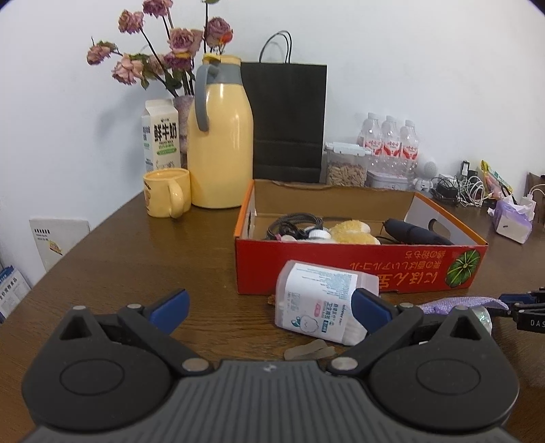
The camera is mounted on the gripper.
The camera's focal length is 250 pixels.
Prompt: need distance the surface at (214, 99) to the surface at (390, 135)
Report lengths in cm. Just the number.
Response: 52.3

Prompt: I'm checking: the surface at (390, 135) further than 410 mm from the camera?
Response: Yes

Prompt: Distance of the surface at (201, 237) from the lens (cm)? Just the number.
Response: 39.7

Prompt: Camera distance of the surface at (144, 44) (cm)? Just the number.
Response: 56.1

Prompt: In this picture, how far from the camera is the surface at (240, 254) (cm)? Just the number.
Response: 25.0

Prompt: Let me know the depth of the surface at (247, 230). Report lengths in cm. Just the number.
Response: 32.9

